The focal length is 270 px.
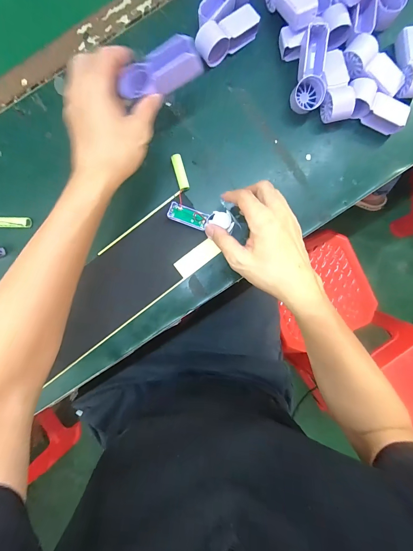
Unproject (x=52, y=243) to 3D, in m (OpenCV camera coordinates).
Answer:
(-0.151, -0.032, 0.261)

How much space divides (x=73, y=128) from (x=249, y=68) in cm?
27.6

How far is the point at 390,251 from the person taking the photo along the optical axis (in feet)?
3.84

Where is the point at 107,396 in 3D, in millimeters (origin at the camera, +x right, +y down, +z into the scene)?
(-188, 228, 502)

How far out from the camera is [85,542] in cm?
21.5

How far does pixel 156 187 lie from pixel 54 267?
0.649ft

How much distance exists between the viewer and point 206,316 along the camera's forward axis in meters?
0.57

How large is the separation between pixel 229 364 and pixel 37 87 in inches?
22.27

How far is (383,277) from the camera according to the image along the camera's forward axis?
1208 millimetres

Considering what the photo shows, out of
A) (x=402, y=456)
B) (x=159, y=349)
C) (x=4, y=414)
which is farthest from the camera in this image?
(x=159, y=349)

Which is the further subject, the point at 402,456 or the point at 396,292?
the point at 396,292

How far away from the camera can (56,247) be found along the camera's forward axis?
0.856 feet

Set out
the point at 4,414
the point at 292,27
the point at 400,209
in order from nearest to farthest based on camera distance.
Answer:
the point at 4,414 → the point at 292,27 → the point at 400,209

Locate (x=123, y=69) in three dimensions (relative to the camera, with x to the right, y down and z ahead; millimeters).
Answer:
(-93, -230, 297)

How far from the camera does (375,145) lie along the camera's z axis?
1.308ft

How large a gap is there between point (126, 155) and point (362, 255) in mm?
1304

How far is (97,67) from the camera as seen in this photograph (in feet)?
0.89

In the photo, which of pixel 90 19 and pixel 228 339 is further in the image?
pixel 228 339

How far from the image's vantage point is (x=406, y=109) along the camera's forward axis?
372 mm

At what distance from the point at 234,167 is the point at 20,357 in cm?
35.4

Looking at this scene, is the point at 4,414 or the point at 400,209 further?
the point at 400,209

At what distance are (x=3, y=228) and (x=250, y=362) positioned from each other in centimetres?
47.8

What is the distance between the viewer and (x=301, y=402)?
56.8cm
